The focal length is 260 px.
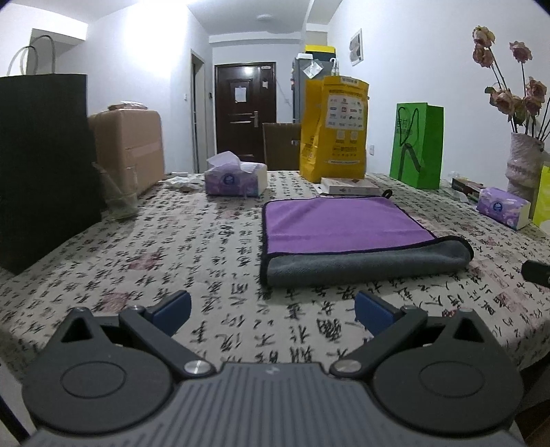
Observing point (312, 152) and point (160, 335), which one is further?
point (312, 152)

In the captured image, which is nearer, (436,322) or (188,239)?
(436,322)

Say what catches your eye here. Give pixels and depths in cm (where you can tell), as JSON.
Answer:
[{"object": "yellow bag", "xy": [335, 129], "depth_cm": 62.5}, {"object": "cardboard box", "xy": [129, 151], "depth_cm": 50.1}, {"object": "green bag", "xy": [418, 146], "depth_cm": 65.0}, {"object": "purple-and-grey towel", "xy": [347, 237], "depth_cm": 37.1}, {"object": "black paper bag", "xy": [45, 165]}]

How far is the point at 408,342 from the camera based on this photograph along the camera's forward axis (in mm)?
72

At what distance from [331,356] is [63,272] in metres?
0.361

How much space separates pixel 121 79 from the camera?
1987mm

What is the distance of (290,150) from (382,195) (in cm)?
88.7

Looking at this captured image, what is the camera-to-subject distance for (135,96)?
2239 millimetres

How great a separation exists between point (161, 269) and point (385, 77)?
1.956m

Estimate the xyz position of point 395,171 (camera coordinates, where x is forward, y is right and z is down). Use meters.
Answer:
(0.783, 0.413, -0.194)

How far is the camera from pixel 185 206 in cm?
52.1

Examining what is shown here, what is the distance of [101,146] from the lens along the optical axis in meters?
0.450

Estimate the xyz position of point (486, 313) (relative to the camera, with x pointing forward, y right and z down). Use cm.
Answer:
(19.7, 23.3, 9.1)

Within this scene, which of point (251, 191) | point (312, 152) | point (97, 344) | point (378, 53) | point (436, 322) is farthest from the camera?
point (378, 53)

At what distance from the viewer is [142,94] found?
234.6cm

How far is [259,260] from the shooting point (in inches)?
12.70

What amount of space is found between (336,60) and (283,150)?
7.420 feet

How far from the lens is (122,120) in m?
0.455
